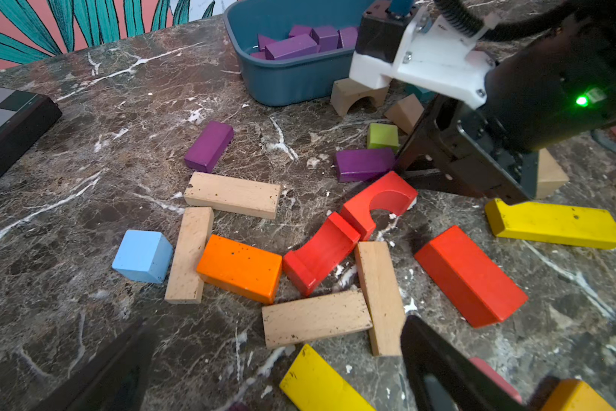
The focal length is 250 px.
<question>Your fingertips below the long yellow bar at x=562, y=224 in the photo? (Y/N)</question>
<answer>Y</answer>
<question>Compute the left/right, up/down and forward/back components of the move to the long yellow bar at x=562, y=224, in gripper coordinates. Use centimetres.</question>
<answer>24.0 right / 3.5 down / 11.2 forward</answer>
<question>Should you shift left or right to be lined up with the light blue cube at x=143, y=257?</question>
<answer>left</answer>
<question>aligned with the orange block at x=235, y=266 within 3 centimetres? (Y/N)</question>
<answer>N</answer>
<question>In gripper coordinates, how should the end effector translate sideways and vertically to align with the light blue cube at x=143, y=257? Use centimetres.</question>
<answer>10.0 left / 4.3 down</answer>
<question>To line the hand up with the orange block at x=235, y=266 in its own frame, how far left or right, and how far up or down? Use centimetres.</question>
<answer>2.9 left / 4.6 down</answer>
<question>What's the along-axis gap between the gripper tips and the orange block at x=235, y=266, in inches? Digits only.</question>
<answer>3.1</answer>
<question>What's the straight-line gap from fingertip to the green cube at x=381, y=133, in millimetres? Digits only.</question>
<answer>237</answer>
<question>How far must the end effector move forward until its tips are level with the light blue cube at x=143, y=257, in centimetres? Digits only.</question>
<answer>8.5</answer>
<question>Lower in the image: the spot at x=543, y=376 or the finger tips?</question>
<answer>the spot at x=543, y=376</answer>
